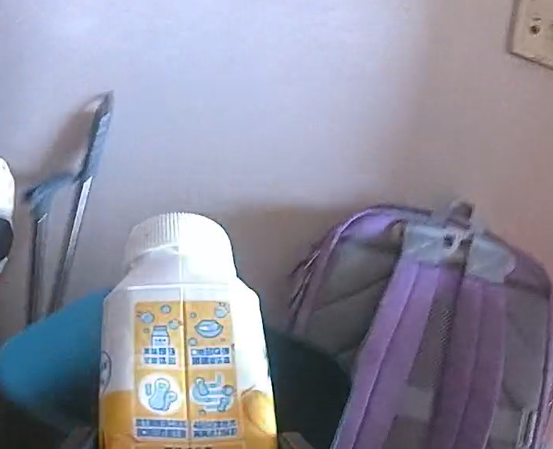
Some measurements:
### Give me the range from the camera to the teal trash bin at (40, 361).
approximately 39.2 centimetres

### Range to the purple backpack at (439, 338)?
approximately 61.5 centimetres

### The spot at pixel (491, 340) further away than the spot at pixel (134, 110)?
nope

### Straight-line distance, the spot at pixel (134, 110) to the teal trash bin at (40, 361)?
approximately 43.3 centimetres

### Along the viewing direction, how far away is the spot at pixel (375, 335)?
approximately 59.5 centimetres

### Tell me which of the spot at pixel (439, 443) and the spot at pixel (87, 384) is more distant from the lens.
the spot at pixel (439, 443)

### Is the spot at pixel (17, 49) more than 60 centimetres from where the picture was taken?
yep

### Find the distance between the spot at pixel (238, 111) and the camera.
approximately 72.9 centimetres

